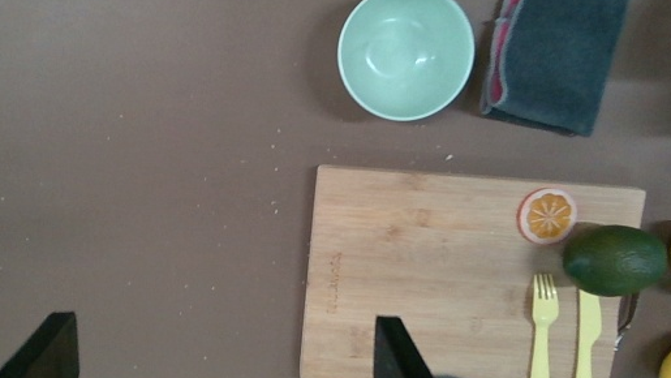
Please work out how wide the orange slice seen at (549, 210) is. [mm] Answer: Approx. 58 millimeters.
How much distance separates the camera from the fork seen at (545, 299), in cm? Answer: Approx. 50.6 centimeters.
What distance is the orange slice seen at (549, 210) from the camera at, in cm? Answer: Approx. 49.7 centimeters.
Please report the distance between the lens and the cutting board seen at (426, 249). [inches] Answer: Approx. 20.1 inches.
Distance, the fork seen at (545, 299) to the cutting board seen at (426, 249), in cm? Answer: Approx. 13.0 centimeters.
